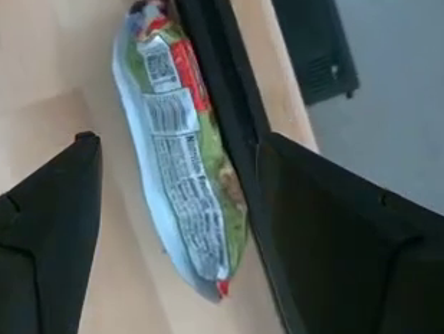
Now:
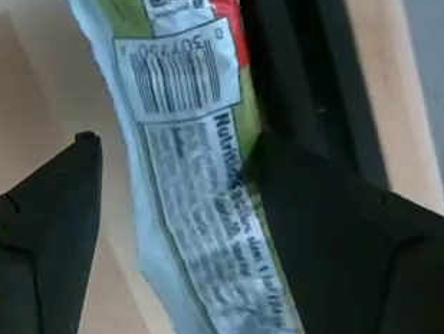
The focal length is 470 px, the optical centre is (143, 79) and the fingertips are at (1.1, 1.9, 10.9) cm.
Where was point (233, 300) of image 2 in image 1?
[201, 245]
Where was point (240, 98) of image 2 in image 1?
[200, 129]
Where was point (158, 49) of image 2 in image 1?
[157, 99]
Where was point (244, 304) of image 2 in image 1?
[209, 249]
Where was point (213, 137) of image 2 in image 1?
[185, 147]
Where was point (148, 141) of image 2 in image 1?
[156, 144]
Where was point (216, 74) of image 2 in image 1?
[184, 114]
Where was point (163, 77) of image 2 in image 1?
[160, 113]
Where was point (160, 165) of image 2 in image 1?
[161, 158]
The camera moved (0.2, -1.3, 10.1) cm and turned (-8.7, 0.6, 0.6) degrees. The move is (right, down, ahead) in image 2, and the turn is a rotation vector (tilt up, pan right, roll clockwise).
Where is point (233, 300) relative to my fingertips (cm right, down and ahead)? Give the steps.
In image 1: (201, 245)
Lens distortion: small
Without the rotation = (201, 245) rotated by (8.7, -0.6, -0.6) degrees = (195, 168)
Parallax in y = 168 - 300 = -132 px
Pixels from centre = 168 - 79 = 89 px
Depth = (focal length * move down - pixels from centre * move ahead) / parallax = (470 * (-1.3) - 89 * 10.1) / (-132) = (-611 - 898.9) / (-132) = -1509.9 / (-132) = 11.4 cm
Right of the camera = (x - centre x) * depth / focal length = (233 - 143) * 11.4 / 470 = 2.2 cm
Down from the camera = (y - centre y) * depth / focal length = (300 - 79) * 11.4 / 470 = 5.4 cm
Offset = (right, down, depth) - fingertips = (2.2, 5.4, 11.4) - (1.1, 1.9, 10.9) = (1.1, 3.5, 0.5) cm
Between the fingers? no
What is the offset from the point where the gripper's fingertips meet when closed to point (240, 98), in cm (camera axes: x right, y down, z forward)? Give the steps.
In image 1: (200, 129)
Lens distortion: small
Without the rotation = (200, 129) rotated by (8.7, -0.6, -0.6) degrees = (195, 57)
Parallax in x = 195 - 240 = -45 px
Pixels from centre = 195 - 143 = 52 px
Depth = (focal length * move right - pixels from centre * move ahead) / parallax = (470 * 0.2 - 52 * 10.1) / (-45) = (94 - 525.2) / (-45) = -431.2 / (-45) = 9.6 cm
Right of the camera = (x - centre x) * depth / focal length = (240 - 143) * 9.6 / 470 = 2.0 cm
Down from the camera = (y - centre y) * depth / focal length = (98 - 79) * 9.6 / 470 = 0.4 cm
Offset = (right, down, depth) - fingertips = (2.0, 0.4, 9.6) - (1.1, 1.9, 10.9) = (0.9, -1.5, -1.3) cm
Between the fingers? no
